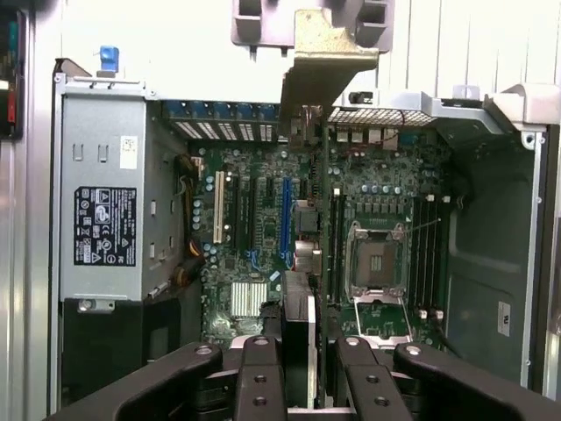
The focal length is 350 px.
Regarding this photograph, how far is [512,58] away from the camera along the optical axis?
1.481ft

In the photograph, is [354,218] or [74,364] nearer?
[74,364]

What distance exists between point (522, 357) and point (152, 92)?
38.1cm

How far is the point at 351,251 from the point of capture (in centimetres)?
43.2

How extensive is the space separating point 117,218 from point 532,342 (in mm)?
364

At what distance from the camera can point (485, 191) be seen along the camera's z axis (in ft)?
1.20

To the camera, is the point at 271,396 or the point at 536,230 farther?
the point at 536,230

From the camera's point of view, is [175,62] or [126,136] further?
[175,62]

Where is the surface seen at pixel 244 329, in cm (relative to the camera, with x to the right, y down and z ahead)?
(-4.4, 14.2, 42.8)

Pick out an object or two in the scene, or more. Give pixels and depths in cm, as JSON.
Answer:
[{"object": "bracket", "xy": [330, 61], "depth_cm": 9.3}, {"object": "gpu", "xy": [299, 307], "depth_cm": 12.4}]

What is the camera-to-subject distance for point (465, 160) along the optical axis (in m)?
0.41

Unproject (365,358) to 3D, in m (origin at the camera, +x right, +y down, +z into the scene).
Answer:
(0.025, 0.042, 0.099)

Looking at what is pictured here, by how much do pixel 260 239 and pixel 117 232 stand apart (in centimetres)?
18.4

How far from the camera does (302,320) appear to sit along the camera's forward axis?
4.66 inches

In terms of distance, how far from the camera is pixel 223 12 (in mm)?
441

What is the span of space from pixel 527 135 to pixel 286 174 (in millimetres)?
245

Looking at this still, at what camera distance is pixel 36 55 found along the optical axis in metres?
0.43

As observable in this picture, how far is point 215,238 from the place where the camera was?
412 mm
